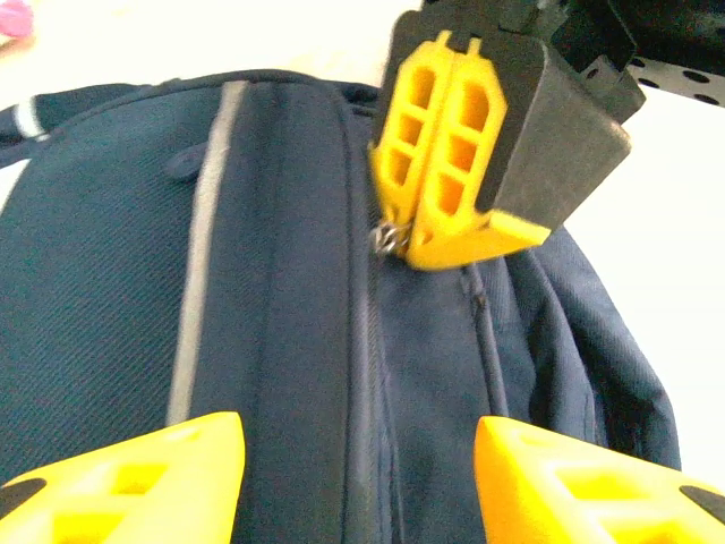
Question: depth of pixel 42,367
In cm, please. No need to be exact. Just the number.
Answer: 15

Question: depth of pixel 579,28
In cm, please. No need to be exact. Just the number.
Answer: 10

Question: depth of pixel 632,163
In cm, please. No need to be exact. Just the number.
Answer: 24

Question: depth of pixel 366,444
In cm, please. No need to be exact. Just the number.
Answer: 11

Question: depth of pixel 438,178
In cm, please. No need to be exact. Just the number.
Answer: 12

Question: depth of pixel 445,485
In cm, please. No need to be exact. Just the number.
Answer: 12

